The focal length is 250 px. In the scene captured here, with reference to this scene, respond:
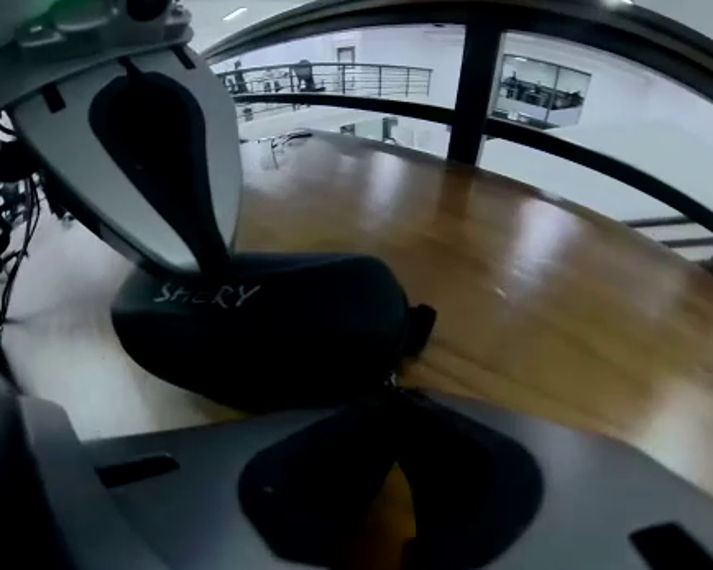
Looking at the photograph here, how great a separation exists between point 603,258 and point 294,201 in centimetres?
32.7

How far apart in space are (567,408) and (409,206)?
8.43 inches

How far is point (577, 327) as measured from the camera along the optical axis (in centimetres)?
12.8

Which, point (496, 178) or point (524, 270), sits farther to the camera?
point (496, 178)

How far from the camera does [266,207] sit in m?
0.254

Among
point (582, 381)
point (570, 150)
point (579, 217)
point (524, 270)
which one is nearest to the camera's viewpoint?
point (582, 381)

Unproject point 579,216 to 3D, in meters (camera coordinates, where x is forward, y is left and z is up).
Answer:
(0.221, -0.268, 0.081)

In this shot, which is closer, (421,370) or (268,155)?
(421,370)

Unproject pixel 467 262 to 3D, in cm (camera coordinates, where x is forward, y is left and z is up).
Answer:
(17.9, -8.6, 1.7)

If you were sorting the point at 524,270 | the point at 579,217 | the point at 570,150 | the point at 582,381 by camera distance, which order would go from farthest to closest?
the point at 570,150 > the point at 579,217 > the point at 524,270 > the point at 582,381

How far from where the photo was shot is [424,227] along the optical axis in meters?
0.214

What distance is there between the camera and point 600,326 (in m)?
0.125

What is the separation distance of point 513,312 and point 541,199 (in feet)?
0.676

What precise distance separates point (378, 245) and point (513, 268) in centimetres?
11.1

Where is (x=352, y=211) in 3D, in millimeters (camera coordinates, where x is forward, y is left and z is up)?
(238, 5, 73)

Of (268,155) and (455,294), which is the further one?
(268,155)

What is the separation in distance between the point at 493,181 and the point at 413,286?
0.230 metres

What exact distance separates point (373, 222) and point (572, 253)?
0.632ft

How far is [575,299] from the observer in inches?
5.64

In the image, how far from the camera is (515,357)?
12.3 centimetres

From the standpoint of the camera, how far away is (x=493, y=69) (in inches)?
10.46

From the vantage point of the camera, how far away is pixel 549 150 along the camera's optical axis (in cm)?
28.8

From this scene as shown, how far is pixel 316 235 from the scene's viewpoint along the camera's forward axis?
0.702 feet
